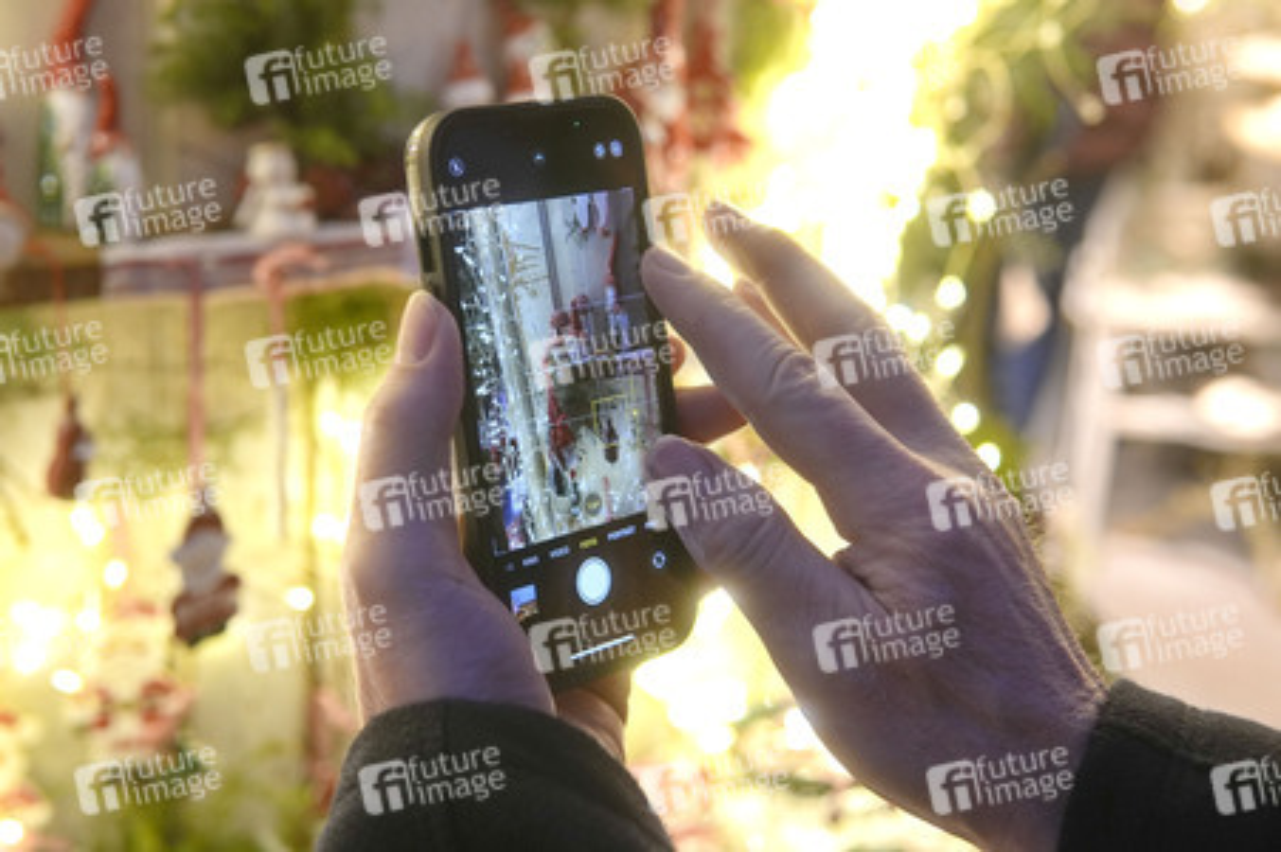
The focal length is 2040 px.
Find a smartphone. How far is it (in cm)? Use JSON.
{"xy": [555, 376], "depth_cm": 50.8}
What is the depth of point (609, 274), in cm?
51.7
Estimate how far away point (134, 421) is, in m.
0.74
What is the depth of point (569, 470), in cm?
51.4
